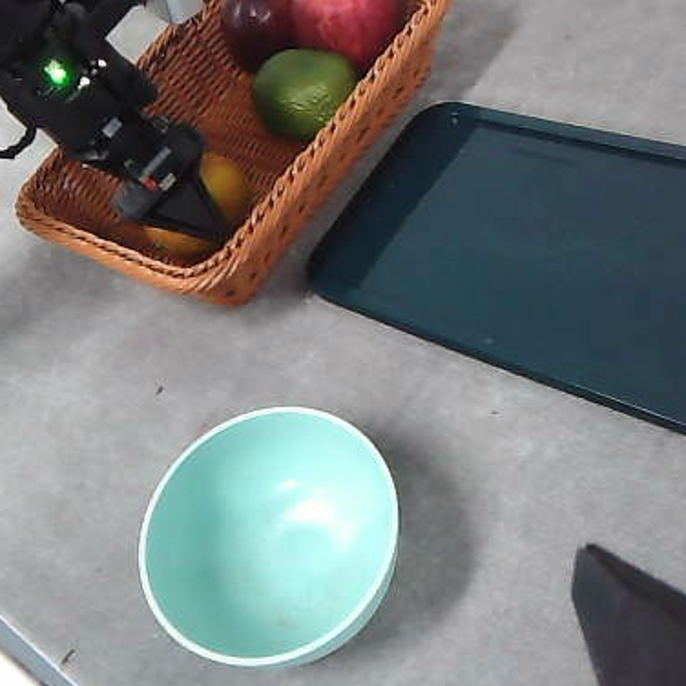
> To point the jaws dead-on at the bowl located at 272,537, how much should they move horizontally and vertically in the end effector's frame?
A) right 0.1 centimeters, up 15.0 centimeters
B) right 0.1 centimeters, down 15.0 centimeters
B)
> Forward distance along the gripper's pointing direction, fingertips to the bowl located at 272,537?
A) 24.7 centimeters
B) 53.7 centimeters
A)
